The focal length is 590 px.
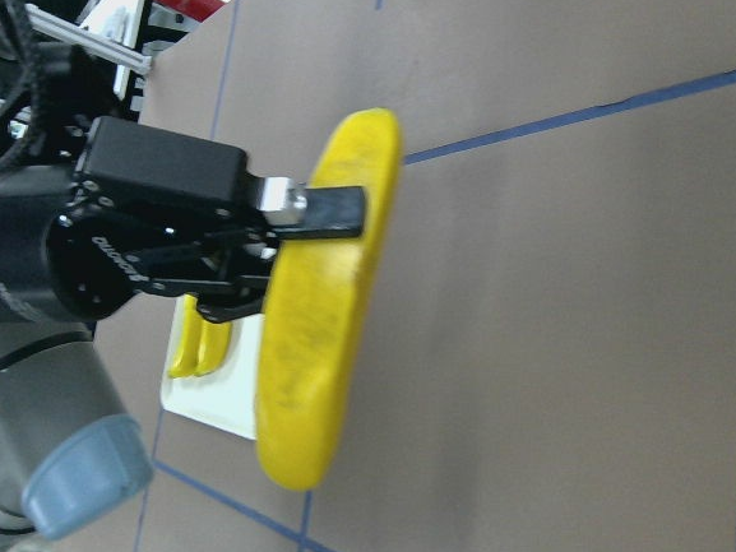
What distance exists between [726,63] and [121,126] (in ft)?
1.25

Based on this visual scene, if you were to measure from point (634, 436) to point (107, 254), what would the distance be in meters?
0.34

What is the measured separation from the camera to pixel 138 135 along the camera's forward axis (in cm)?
22.2

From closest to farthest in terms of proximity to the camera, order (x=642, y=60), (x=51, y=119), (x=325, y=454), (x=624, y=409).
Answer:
(x=325, y=454)
(x=51, y=119)
(x=624, y=409)
(x=642, y=60)

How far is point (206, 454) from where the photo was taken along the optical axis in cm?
79.4

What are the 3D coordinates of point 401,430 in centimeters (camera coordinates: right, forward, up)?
(3.0, 54.3, -14.1)

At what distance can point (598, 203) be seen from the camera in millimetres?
440

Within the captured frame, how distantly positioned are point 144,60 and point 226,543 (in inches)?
42.24

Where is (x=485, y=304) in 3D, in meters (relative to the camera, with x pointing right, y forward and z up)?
(0.099, 0.499, -0.024)

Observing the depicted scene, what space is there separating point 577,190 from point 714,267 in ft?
0.39

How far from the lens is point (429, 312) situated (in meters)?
0.54

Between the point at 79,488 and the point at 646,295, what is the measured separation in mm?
359

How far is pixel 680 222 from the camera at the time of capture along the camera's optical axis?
39.3 cm

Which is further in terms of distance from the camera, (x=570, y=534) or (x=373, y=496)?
(x=373, y=496)

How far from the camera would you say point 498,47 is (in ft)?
1.79

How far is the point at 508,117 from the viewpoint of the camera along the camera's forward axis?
520 mm

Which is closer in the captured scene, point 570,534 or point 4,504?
point 4,504

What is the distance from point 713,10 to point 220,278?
380mm

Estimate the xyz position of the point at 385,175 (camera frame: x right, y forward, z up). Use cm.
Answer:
(0.7, 23.8, 4.1)

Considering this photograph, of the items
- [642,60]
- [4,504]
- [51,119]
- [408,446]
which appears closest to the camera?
[51,119]

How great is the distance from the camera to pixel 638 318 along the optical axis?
0.40 metres

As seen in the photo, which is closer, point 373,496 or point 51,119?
point 51,119

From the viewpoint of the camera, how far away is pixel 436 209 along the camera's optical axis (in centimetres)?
56.3
